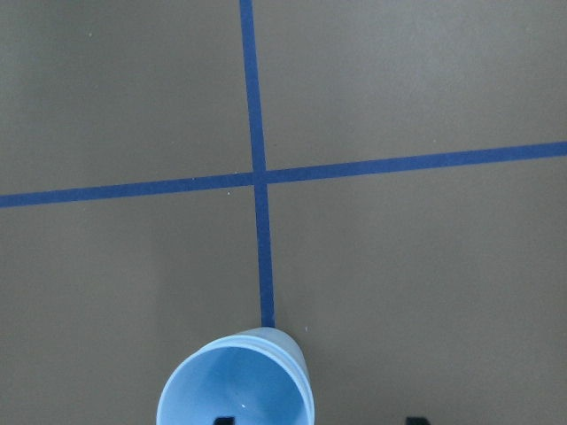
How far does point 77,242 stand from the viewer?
0.322 m

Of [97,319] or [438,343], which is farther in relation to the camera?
[97,319]

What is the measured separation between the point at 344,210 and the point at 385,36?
0.136m

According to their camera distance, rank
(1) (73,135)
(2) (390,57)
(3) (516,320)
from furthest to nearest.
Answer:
(1) (73,135) → (2) (390,57) → (3) (516,320)

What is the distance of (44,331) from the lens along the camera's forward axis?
1.045 feet

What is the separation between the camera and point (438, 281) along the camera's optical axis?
0.949 ft

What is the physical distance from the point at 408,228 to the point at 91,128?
0.260 meters

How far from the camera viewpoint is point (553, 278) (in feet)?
0.921

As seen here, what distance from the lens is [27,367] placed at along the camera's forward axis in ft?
1.041

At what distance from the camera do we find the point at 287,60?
1.035ft

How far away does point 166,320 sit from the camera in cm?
30.8

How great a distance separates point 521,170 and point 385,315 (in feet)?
0.463

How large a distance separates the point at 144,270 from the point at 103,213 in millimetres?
57

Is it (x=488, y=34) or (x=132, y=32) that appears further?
(x=132, y=32)

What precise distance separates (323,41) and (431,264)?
7.30 inches

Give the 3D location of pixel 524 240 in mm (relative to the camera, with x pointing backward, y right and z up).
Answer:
(-285, 169, -21)

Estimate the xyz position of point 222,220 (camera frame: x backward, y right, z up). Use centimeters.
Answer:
(-31.0, -4.6, -0.7)

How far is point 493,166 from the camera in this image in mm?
292

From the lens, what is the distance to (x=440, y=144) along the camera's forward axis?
0.975 ft

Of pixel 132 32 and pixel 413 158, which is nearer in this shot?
pixel 413 158

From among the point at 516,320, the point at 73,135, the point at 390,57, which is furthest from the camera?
the point at 73,135

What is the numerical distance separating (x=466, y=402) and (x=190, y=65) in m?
0.321

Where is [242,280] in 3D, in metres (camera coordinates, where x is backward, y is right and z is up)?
(-0.305, -0.031, -0.052)
